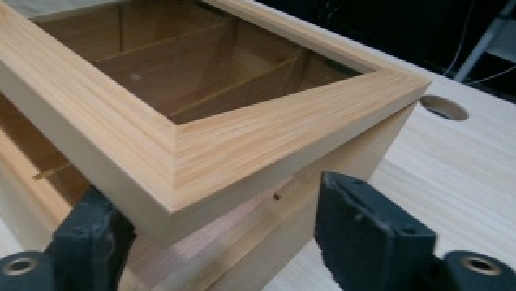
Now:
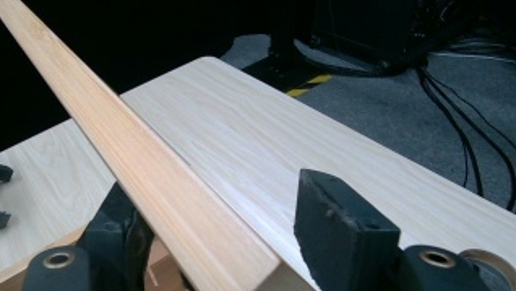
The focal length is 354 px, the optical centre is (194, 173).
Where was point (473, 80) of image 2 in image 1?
hidden
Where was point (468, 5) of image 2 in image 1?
[345, 16]
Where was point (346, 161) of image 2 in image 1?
hidden
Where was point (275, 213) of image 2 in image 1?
hidden
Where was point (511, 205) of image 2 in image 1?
hidden
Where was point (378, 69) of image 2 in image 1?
hidden
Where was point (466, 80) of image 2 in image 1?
hidden
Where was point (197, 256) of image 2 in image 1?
moved
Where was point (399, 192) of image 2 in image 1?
hidden
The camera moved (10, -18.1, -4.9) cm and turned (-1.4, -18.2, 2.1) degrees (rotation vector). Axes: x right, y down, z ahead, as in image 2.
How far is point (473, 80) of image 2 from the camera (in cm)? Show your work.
Same point in image 1: hidden, so can't triangulate
Depth by eye: about 144.1 cm
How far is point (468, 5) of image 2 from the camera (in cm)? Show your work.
Same point in image 1: (345, 16)
Lens distortion: small
With the camera's turn undone = (345, 16) rotated by (1.4, 18.2, -2.1) degrees = (500, -40)
Parallax in y = -40 - 5 = -45 px
Pixels from centre = -40 - 173 = -213 px
Depth = (focal length * move down - pixels from centre * move ahead) / parallax = (354 * (-18.1) - (-213) * (-4.9)) / (-45) = (-6407.4 - 1043.7) / (-45) = -7451.1 / (-45) = 165.6 cm
